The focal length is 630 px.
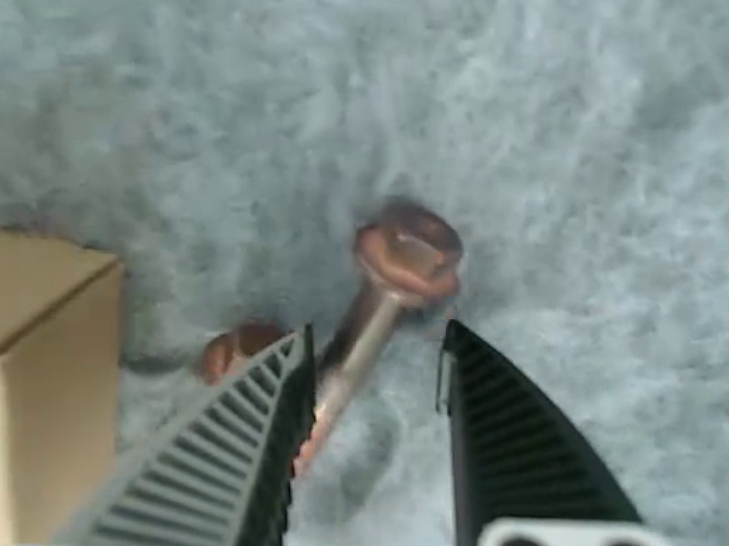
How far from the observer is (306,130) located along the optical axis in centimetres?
11.9

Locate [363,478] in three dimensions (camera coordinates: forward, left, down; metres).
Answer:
(0.145, 0.000, 0.047)

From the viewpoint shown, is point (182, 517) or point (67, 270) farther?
point (67, 270)

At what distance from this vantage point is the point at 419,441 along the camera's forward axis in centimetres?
13.9

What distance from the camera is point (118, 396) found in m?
0.146

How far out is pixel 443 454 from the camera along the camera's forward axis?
0.139 meters

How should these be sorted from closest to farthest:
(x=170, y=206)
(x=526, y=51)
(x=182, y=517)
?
(x=182, y=517)
(x=526, y=51)
(x=170, y=206)

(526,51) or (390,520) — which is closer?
(526,51)

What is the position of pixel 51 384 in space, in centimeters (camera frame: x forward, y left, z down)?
(11.4, 5.5, 2.0)

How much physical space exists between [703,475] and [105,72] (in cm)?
14.3

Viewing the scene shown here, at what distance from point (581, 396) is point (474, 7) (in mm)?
77

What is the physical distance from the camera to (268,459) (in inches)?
3.82

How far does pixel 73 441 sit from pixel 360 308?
2.46 inches

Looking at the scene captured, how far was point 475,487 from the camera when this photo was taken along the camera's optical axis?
0.085m

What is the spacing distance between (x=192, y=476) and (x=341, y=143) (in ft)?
0.208

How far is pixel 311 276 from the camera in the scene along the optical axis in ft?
0.424

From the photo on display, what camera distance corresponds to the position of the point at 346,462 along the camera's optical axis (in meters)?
0.144

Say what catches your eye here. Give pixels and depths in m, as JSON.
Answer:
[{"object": "copper bolt", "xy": [405, 255], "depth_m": 0.112}, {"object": "cardboard box", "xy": [28, 360], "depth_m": 0.105}]
